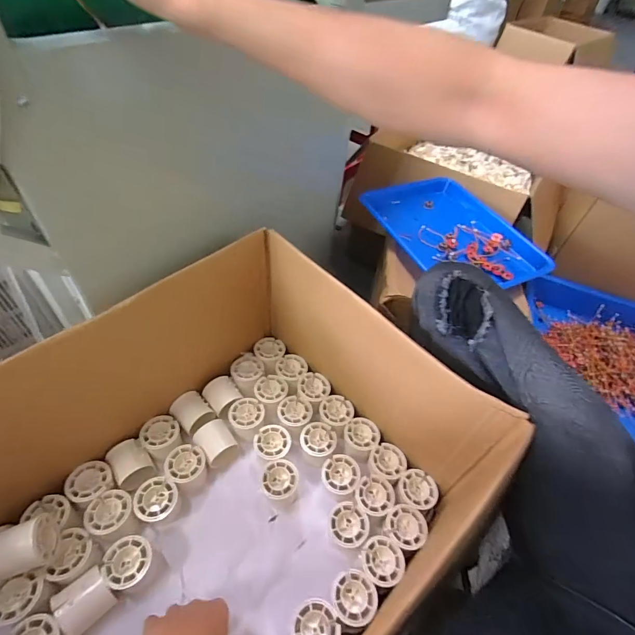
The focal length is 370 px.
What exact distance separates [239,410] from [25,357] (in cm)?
30.2

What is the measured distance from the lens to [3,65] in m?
0.282

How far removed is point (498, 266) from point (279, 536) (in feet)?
1.930

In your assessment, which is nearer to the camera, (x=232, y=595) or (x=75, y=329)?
(x=75, y=329)

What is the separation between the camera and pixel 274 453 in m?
0.557

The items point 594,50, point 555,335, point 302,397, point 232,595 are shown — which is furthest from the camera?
point 594,50

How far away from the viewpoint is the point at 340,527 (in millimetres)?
507

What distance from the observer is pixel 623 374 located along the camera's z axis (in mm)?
932

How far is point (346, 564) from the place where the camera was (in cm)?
51.3

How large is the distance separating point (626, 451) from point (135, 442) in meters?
0.611

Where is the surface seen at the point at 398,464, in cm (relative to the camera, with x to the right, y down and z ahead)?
(12.2, 22.3, 56.6)

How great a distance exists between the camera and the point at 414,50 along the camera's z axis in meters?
0.292

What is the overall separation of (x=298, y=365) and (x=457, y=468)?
0.994 feet

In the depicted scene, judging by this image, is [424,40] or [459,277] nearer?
[424,40]

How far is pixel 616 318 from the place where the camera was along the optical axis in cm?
105.5

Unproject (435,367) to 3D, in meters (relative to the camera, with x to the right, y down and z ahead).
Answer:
(0.130, 0.055, 0.415)

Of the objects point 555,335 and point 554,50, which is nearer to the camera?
point 555,335

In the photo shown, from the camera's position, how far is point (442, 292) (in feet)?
1.399

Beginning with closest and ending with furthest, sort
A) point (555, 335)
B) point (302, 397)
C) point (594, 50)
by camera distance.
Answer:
1. point (302, 397)
2. point (555, 335)
3. point (594, 50)

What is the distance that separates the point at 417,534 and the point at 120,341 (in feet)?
1.511

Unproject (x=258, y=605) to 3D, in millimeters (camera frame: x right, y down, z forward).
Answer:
(-74, 357, 464)

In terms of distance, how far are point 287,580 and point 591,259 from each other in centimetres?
115.5

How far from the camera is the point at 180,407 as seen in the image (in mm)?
603
